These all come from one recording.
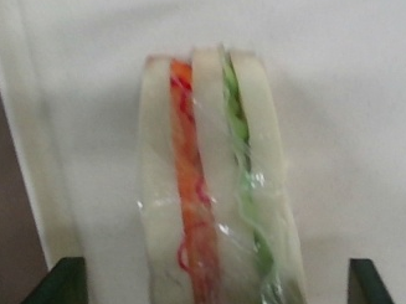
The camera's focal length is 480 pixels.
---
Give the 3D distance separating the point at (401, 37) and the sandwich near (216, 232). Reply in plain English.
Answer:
Measured point to point, the point at (401, 37) and the sandwich near (216, 232) are 10.6 cm apart.
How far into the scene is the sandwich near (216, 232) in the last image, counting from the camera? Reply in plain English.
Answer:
From the lens, the sandwich near (216, 232) in the last image is about 14.8 cm away.
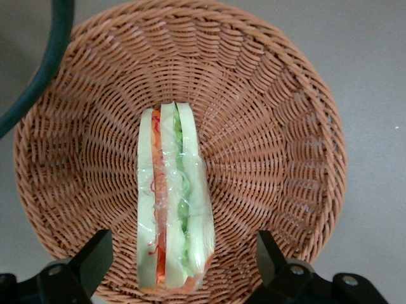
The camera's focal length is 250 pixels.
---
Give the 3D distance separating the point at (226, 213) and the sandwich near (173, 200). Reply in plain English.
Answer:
The point at (226, 213) and the sandwich near (173, 200) are 10.0 cm apart.
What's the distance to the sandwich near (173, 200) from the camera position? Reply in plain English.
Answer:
The depth of the sandwich near (173, 200) is 17.4 cm.
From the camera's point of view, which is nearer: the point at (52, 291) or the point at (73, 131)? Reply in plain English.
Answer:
Between the point at (52, 291) and the point at (73, 131), the one more in the foreground is the point at (52, 291).
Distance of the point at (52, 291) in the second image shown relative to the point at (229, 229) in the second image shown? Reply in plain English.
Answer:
The estimated distance from the point at (52, 291) in the second image shown to the point at (229, 229) in the second image shown is 19.0 cm.
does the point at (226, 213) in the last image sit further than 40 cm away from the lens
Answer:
no
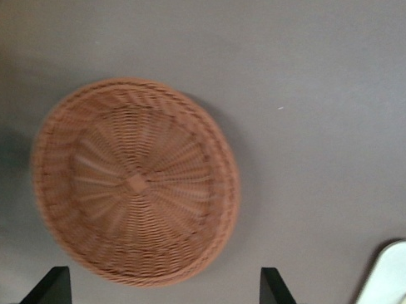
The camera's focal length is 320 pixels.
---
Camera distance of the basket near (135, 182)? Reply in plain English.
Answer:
The distance between the lens and the basket near (135, 182) is 46.5 cm.
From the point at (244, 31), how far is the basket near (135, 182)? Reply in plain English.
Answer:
The real-world distance between the point at (244, 31) and the basket near (135, 182) is approximately 25.3 cm.
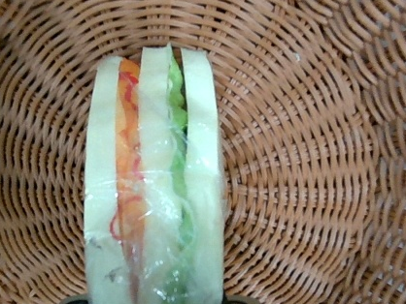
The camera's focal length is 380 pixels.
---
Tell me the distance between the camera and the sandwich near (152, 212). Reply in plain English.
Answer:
The sandwich near (152, 212) lies at roughly 11.9 cm from the camera.
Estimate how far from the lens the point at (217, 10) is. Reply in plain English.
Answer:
The range from the camera to the point at (217, 10) is 18.3 cm.
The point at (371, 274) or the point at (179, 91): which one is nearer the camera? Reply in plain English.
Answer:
Out of the point at (371, 274) and the point at (179, 91), closest to the camera is the point at (179, 91).
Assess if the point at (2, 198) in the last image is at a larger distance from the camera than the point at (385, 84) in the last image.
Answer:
yes
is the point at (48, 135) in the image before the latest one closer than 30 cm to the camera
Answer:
no
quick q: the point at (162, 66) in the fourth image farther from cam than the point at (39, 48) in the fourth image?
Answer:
no
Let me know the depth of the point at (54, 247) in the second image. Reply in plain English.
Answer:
The camera is separated from the point at (54, 247) in the second image by 23.6 cm.
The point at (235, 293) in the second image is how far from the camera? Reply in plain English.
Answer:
The point at (235, 293) in the second image sits 24.0 cm from the camera.
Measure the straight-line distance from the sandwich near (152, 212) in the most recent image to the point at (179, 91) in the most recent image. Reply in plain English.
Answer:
The actual distance between the sandwich near (152, 212) in the most recent image and the point at (179, 91) in the most recent image is close to 4.9 cm.
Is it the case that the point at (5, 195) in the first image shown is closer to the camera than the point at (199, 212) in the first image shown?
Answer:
no
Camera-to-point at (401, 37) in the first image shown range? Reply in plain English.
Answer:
The distance between the lens and the point at (401, 37) in the first image shown is 18.0 cm.
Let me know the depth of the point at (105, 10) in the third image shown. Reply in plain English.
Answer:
From where the picture was taken, the point at (105, 10) in the third image shown is about 44.2 cm away.
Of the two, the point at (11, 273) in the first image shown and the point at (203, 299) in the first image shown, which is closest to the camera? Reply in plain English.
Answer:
Of the point at (11, 273) in the first image shown and the point at (203, 299) in the first image shown, the shallower in depth is the point at (203, 299) in the first image shown.
